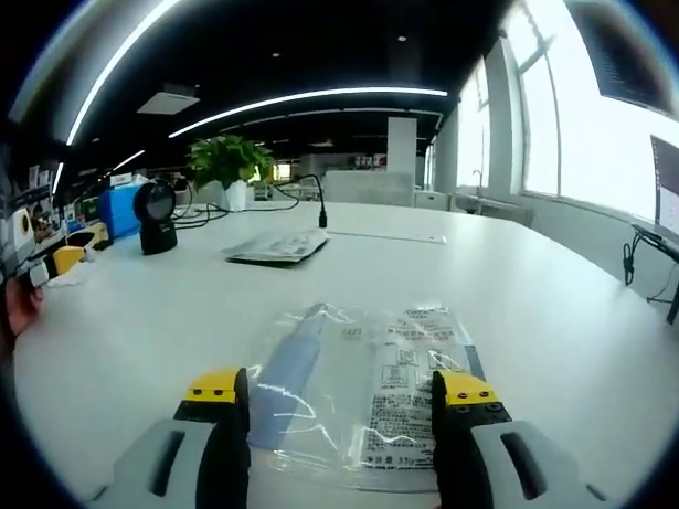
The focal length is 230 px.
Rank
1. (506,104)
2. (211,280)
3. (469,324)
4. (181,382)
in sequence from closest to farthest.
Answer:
(181,382), (469,324), (211,280), (506,104)

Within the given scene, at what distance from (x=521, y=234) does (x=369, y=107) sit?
15.766 feet

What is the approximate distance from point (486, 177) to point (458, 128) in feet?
6.125

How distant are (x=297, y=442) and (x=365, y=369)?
0.202 feet

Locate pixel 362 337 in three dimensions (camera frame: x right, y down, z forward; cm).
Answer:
(1.6, 5.8, 15.7)

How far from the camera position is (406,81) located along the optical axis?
9.789 ft

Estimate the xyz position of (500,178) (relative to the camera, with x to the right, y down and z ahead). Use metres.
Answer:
(1.527, -0.747, 1.768)

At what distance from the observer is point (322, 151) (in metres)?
5.271

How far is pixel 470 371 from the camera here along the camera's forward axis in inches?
4.51

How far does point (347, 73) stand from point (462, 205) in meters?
2.781

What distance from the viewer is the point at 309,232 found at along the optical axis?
1.319 ft

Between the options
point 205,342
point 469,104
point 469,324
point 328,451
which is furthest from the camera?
point 469,104

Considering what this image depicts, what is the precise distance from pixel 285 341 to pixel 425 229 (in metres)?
0.473

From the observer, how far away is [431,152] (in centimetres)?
530.3

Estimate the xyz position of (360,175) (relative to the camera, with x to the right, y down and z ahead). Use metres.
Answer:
(0.103, -0.399, 1.124)

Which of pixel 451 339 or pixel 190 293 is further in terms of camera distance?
pixel 190 293

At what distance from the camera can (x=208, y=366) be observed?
120 mm

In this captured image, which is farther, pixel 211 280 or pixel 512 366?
pixel 211 280

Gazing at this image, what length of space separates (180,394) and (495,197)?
252.2 centimetres

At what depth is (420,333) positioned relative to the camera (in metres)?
0.158

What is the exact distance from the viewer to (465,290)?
0.226m

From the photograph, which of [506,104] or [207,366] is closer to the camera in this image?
[207,366]

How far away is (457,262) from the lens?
31.3 centimetres
